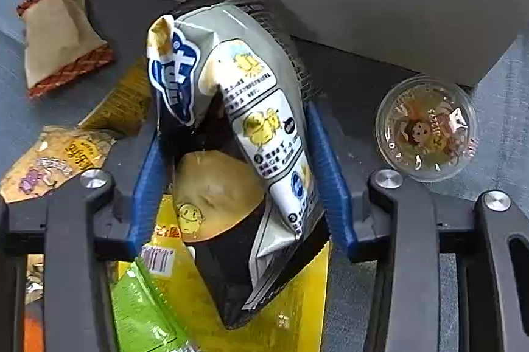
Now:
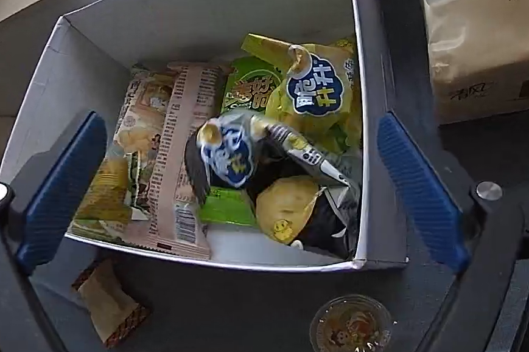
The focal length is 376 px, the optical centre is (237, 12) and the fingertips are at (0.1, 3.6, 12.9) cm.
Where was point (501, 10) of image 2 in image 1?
out of view
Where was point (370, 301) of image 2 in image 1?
[460, 95]
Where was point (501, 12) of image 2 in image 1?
out of view
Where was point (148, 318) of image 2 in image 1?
[110, 66]
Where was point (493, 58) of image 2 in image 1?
out of view
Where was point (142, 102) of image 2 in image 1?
out of view
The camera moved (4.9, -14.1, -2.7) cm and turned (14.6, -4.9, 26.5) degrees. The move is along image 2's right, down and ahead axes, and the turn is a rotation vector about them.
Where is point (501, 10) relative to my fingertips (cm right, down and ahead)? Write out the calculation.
Match in image 1: out of view, so can't triangulate
Depth by eye: about 16.5 cm
Right of the camera: about 14.1 cm
Down from the camera: about -0.1 cm
Offset = (right, down, depth) - fingertips = (14.1, -0.1, 16.5) - (0.1, 3.6, 12.9) = (14.0, -3.7, 3.6) cm
Between the fingers? no
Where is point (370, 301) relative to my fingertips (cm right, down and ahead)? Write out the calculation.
Match in image 1: (460, 95)
Lens distortion: too large to triangulate
Depth by eye: about 15.4 cm
Right of the camera: about 7.5 cm
Down from the camera: about 16.2 cm
Offset = (right, down, depth) - fingertips = (7.5, 16.2, 15.4) - (0.1, 3.6, 12.9) = (7.4, 12.6, 2.5) cm
Between the fingers? no
